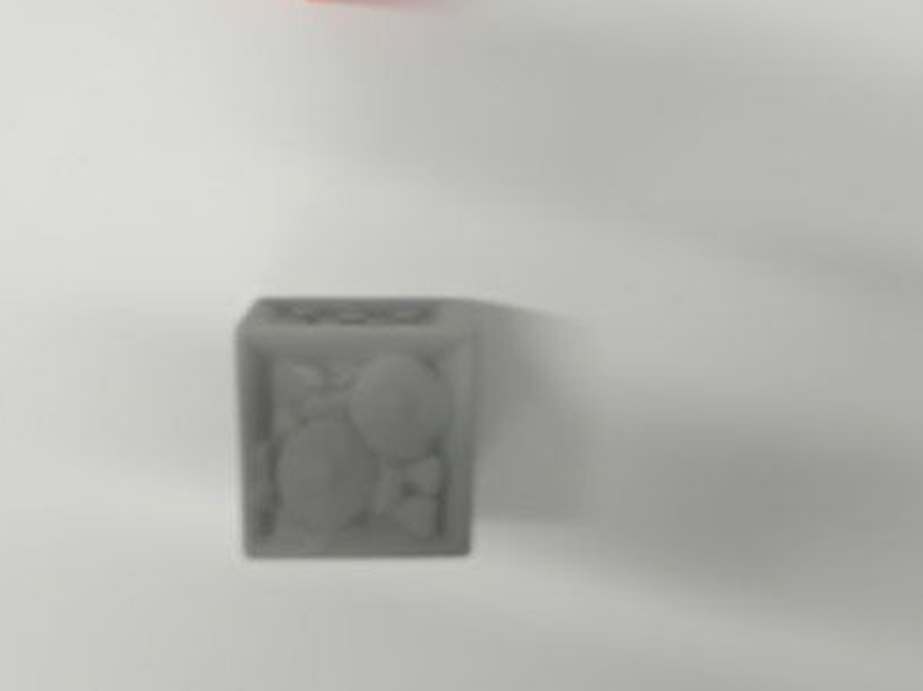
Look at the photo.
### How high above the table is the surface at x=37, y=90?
0 millimetres.

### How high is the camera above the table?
304 millimetres.

